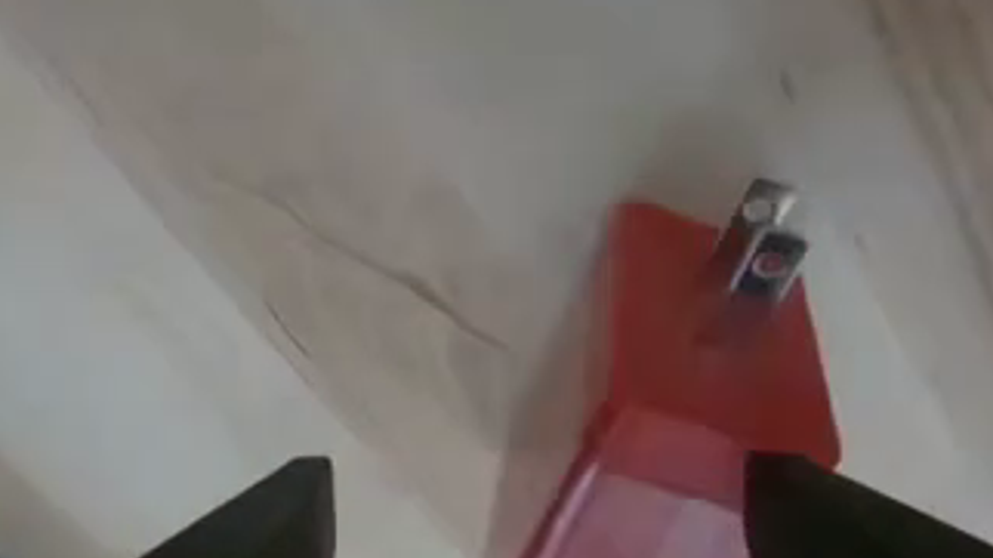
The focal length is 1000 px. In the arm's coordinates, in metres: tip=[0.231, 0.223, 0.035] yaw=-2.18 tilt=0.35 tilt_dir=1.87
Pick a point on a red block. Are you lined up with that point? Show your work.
Red block: at (661, 500)
Where the gripper would land: (571, 437)
Offset right in the picture ~ 0.011 m
Offset up in the picture ~ -0.006 m
Picture right, in the arm's axes = (cos(yaw), sin(yaw)) = (cos(-2.18), sin(-2.18)) = (-0.572, -0.820)
Picture up, in the arm's axes = (-sin(yaw), cos(yaw)) = (0.820, -0.572)
Move = offset right * picture right + offset up * picture up = 0.011 * (-0.572, -0.820) + (-0.006) * (0.820, -0.572) = (-0.011, -0.006) m
Target = tip + move = (0.231, 0.223) + (-0.011, -0.006) = (0.220, 0.217) m
Length of the move = sqrt((-0.011)**2 + (-0.006)**2) = 0.013 m
Lined up (within 0.02 m)? 0.013 < 0.02, so yes
